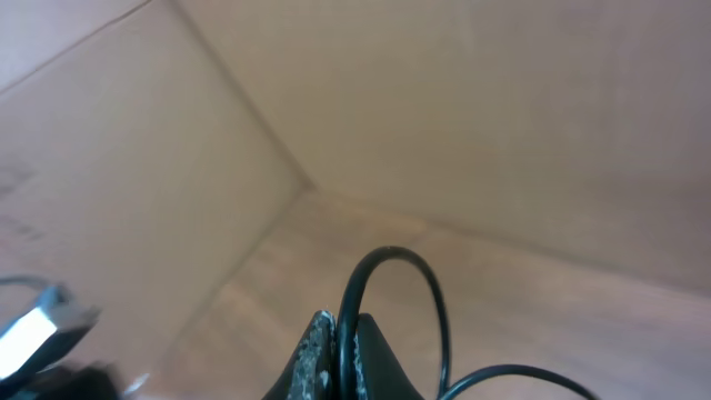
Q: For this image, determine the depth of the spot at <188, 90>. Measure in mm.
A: 930 millimeters
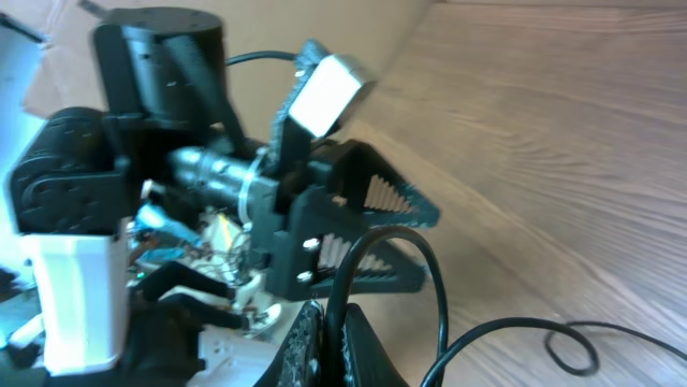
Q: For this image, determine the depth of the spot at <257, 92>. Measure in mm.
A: 871 millimeters
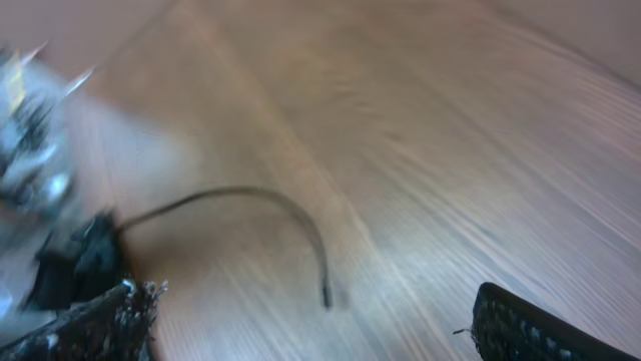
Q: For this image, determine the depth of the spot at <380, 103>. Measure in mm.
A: 513 millimeters
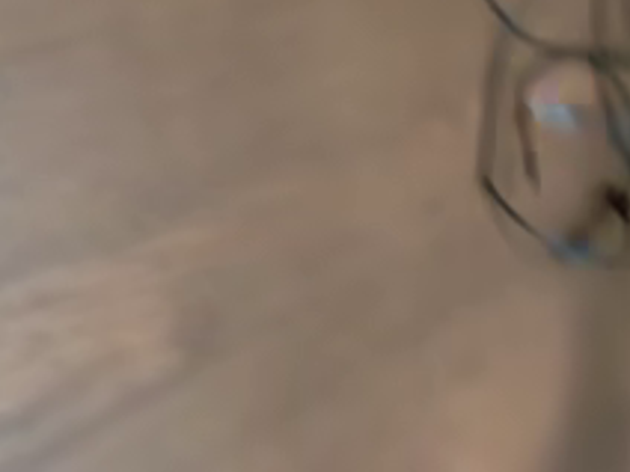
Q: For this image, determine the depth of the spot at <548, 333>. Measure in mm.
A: 742 millimeters
